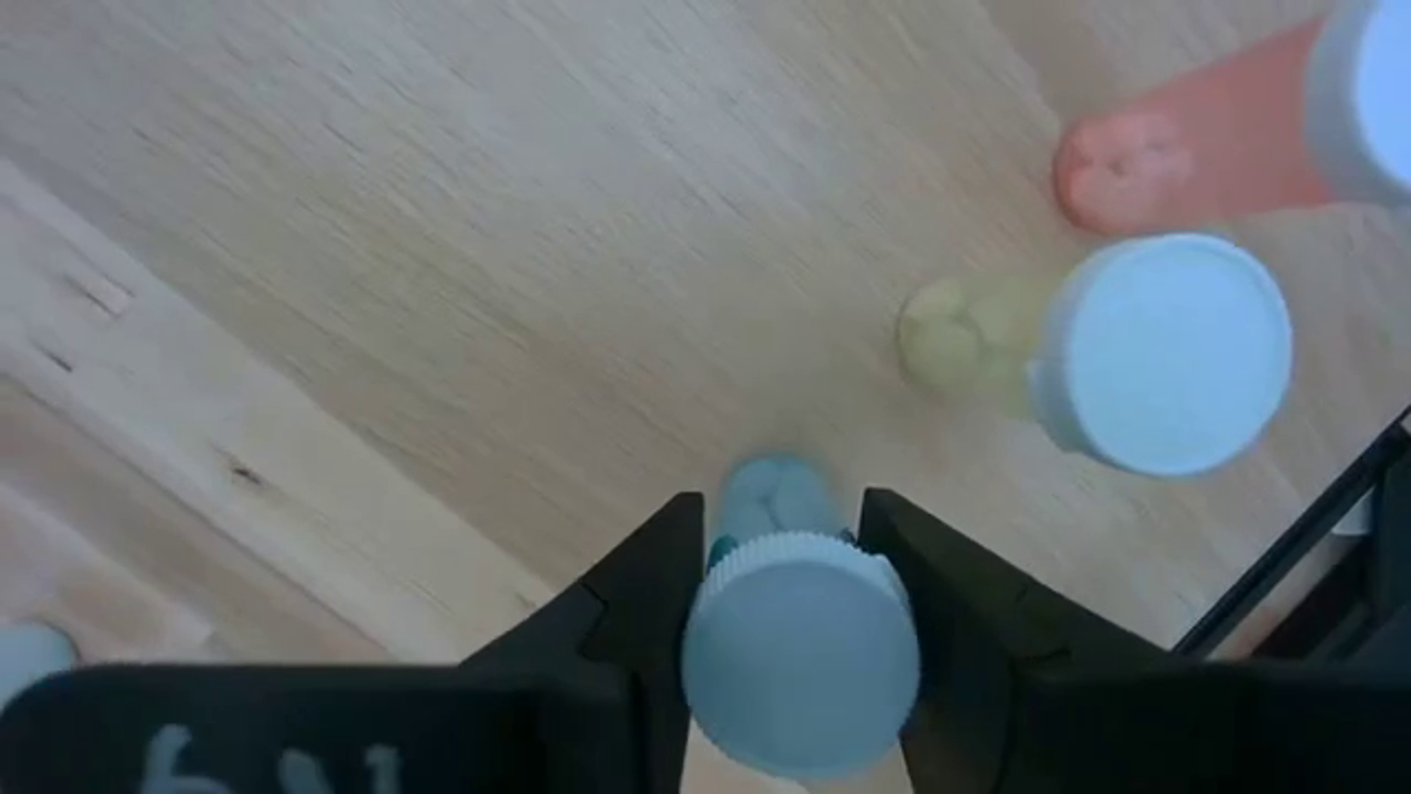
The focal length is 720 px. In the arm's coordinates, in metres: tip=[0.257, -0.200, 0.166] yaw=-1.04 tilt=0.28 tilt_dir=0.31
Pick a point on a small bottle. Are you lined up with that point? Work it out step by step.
Small bottle: at (799, 640)
Going straight down, the gripper lands at: (781, 530)
Offset right in the picture ≈ -0.003 m
Offset up in the picture ≈ -0.002 m
Picture right, in the arm's axes = (cos(yaw), sin(yaw)) = (cos(-1.04), sin(-1.04)) = (0.506, -0.862)
Picture up, in the arm's axes = (-sin(yaw), cos(yaw)) = (0.862, 0.506)
Move = offset right × picture right + offset up × picture up = -0.003 × (0.506, -0.862) + (-0.002) × (0.862, 0.506) = (-0.003, 0.002) m
Target = tip + move = (0.257, -0.200) + (-0.003, 0.002) = (0.254, -0.198) m
Length of the move = √((-0.003)² + 0.002²) = 0.004 m
Lined up (within 0.02 m)? 0.004 < 0.02, so yes
